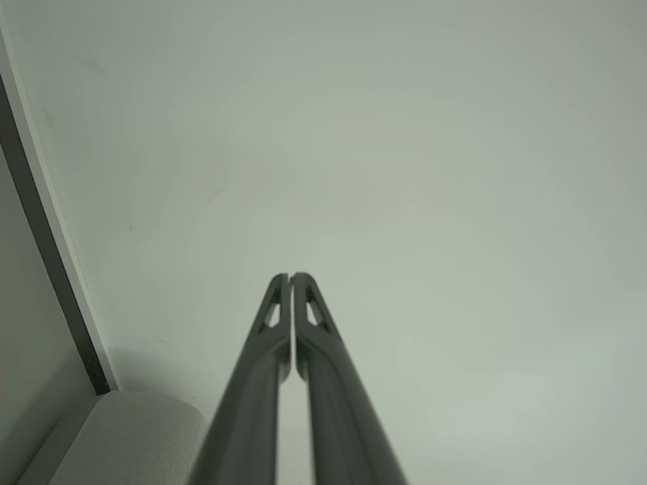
(1) Quick sanity check: the spot at (x=614, y=345) more than 18 inches out from the camera?
Solution: Yes
(2) What depth does the camera see the spot at (x=314, y=126) at? In inches, please. Just the number.
Solution: 21.7
(3) Where along the depth axis is the spot at (x=138, y=185), counting from the camera? In inches, please. Just the number.
Solution: 22.1
(4) For the spot at (x=166, y=53) and the spot at (x=247, y=307), which is farther from the camera?
Solution: spot at (x=247, y=307)
(5) I'd like the distance from the camera to the spot at (x=39, y=384). In inches, please. Just the number.
Solution: 22.8
(6) distance from camera to the spot at (x=312, y=38)? In inches, please. Just the number.
Solution: 19.5
(7) Between the spot at (x=138, y=185) and the spot at (x=166, y=53), what's the distance? In inches, please. Just the number.
Solution: 8.8
